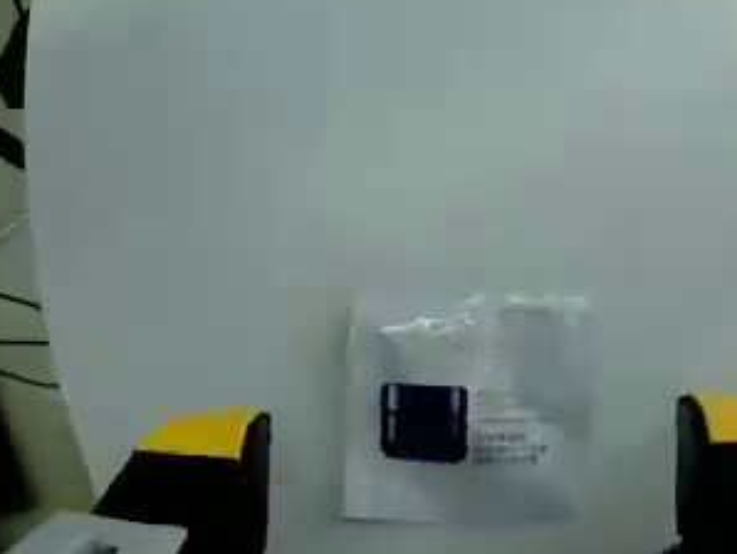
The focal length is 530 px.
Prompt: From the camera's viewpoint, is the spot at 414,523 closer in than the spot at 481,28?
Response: yes

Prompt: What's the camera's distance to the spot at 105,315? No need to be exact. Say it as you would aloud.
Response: sixteen centimetres

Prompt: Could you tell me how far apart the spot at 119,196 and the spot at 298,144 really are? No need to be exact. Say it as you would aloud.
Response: seven centimetres

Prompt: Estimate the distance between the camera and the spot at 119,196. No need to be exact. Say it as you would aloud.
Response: seventeen centimetres

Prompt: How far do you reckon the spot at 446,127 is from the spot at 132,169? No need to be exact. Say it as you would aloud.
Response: eleven centimetres

